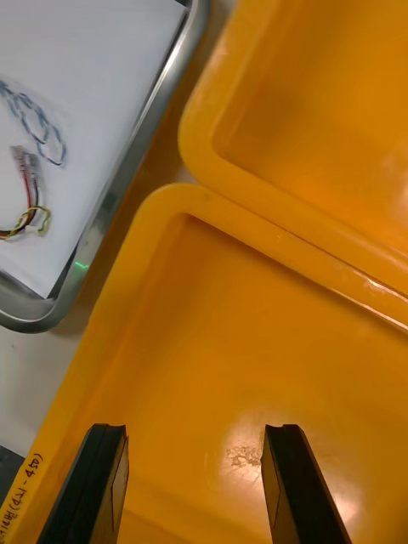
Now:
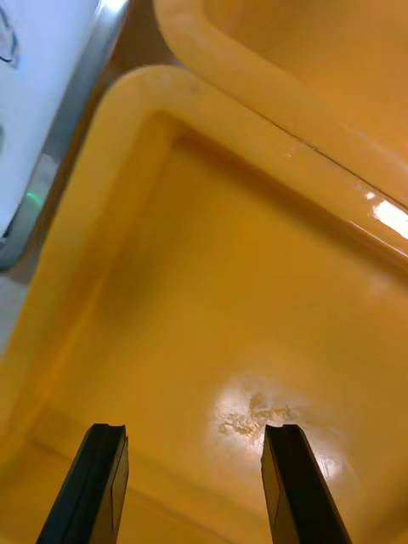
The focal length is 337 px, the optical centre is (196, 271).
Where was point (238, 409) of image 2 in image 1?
[250, 442]
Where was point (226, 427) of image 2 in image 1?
[239, 459]
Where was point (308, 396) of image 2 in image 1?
[311, 428]
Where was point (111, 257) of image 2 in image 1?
[139, 312]
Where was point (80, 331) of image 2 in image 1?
[111, 375]
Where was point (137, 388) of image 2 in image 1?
[160, 424]
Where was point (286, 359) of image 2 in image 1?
[289, 395]
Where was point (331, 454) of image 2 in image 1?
[336, 483]
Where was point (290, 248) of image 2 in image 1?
[286, 300]
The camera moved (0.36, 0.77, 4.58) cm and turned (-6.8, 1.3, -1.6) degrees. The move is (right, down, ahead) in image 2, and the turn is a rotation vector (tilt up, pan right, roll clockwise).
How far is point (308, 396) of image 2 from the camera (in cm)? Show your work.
Match in image 1: (311, 428)
Lens distortion: small
Without the rotation = (311, 428) rotated by (6.8, -1.3, 1.6) degrees = (294, 384)
Shift in x = 294 - 308 = -14 px
Pixels from centre = 294 - 196 = 98 px
Depth = (focal length × move right - pixels from centre × move ahead) / shift = (337 × 0.36 - 98 × 4.58) / (-14) = (121.32 - 448.84) / (-14) = -327.52 / (-14) = 23.4 cm
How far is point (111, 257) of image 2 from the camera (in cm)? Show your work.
Match in image 1: (139, 312)
Lens distortion: small
Without the rotation = (139, 312) rotated by (6.8, -1.3, 1.6) degrees = (131, 270)
Shift in x = 131 - 111 = 20 px
Pixels from centre = 131 - 196 = -65 px
Depth = (focal length × move right - pixels from centre × move ahead) / shift = (337 × 0.36 - (-65) × 4.58) / 20 = (121.32 - (-297.7)) / 20 = 419.02 / 20 = 21.0 cm
